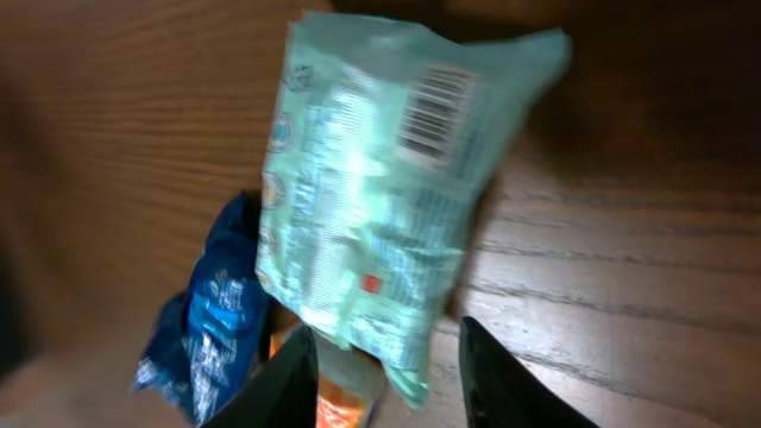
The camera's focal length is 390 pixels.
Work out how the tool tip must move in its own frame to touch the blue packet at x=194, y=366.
8.8 cm to the left; 7.3 cm down; 6.4 cm forward

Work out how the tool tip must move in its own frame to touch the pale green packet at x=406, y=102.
0.8 cm to the right; 5.5 cm up; 3.2 cm forward

